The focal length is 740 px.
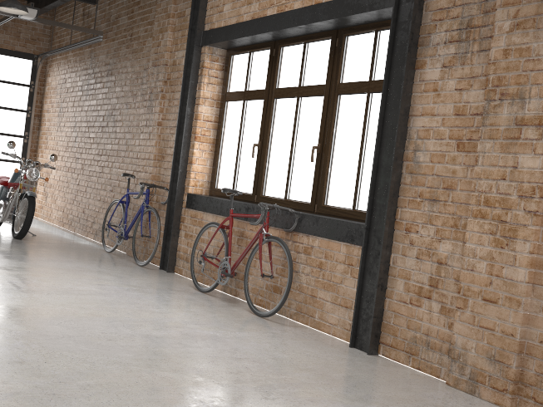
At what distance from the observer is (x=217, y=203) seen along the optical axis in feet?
24.8

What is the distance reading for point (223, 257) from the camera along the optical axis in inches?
290

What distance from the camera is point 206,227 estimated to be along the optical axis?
23.9 feet

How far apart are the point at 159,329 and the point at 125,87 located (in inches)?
216

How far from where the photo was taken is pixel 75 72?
11905 millimetres

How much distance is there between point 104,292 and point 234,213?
4.62 ft

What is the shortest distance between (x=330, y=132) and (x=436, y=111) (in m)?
1.50

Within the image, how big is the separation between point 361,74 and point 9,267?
3.84 meters

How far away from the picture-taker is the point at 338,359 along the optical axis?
16.7 ft

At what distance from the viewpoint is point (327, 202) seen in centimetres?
651

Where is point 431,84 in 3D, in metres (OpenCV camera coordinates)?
(1.11, -0.83, 5.21)

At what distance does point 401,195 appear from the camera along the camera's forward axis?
5362 millimetres

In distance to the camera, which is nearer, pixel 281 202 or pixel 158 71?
pixel 281 202

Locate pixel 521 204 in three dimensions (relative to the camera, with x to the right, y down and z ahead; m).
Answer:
(1.46, 0.01, 4.45)

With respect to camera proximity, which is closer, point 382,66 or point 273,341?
point 273,341

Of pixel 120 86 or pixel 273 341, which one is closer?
pixel 273 341

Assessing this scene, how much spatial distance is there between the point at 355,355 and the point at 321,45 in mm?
2928

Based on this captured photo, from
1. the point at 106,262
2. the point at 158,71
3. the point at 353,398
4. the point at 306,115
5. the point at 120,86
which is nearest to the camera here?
the point at 353,398

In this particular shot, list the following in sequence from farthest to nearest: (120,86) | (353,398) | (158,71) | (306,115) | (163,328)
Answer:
(120,86) → (158,71) → (306,115) → (163,328) → (353,398)

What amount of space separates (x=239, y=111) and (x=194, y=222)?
129 cm

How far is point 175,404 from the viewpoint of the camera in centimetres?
360

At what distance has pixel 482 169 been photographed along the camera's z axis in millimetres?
4711

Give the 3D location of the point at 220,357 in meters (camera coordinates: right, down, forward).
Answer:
(-0.32, 0.98, 4.68)
